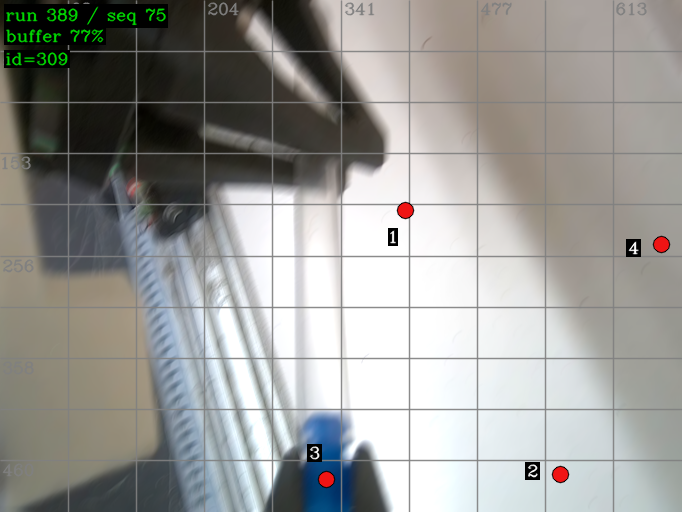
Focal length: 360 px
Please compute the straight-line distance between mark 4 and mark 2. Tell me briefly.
approx 0.137 m
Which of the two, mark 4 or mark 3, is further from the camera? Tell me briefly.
I'd go with mark 4.
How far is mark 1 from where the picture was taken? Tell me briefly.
0.267 m, roughly.
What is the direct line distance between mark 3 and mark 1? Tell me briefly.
I get 0.206 m.
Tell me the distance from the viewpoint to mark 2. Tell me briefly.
0.218 m or so.
